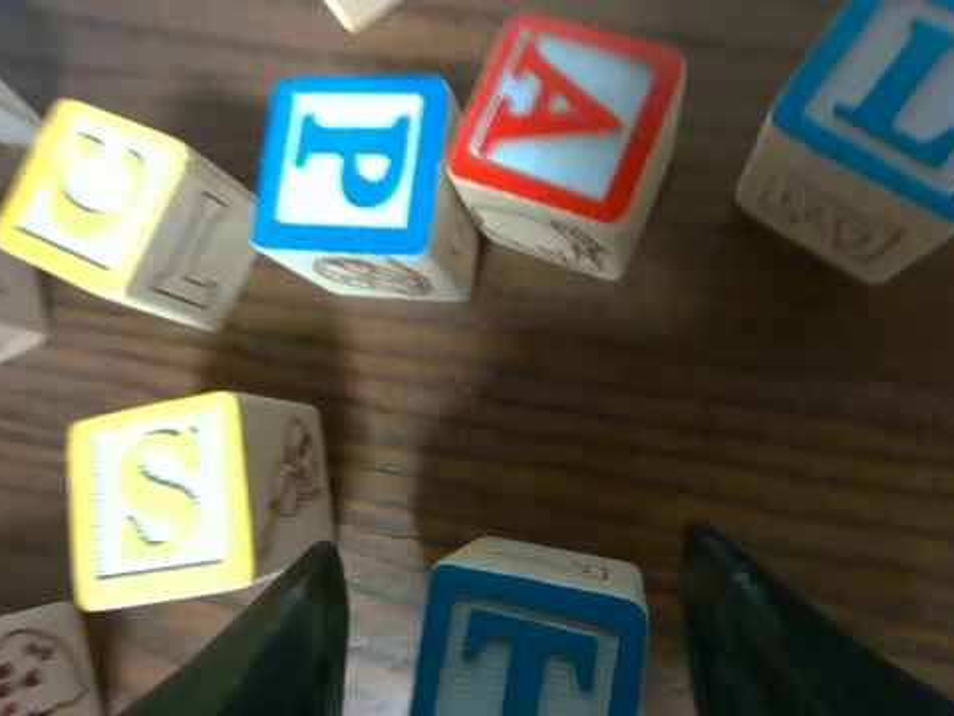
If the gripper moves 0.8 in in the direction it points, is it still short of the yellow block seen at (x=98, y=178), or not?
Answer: yep
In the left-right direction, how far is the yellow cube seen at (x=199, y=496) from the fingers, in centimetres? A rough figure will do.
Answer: left 5 cm
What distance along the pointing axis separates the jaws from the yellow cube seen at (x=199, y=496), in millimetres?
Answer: 8 mm
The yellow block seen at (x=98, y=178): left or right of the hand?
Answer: left
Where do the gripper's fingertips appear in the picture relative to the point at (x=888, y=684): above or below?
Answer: above
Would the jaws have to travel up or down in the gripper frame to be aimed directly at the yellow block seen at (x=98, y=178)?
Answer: up
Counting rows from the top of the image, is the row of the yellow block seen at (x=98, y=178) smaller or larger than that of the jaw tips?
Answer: smaller
